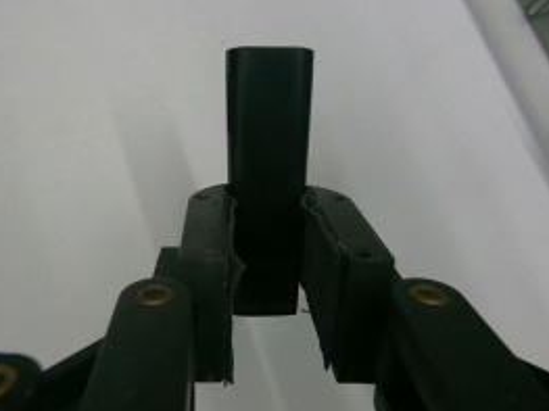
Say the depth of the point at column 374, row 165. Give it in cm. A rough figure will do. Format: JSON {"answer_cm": 16}
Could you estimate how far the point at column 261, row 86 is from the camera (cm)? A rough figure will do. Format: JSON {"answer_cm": 9}
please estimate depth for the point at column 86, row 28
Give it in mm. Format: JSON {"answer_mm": 159}
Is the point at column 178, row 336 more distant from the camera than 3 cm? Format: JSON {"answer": true}
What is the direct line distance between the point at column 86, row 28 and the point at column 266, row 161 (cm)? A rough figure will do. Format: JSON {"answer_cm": 11}
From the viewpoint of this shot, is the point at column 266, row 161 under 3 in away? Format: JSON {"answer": false}
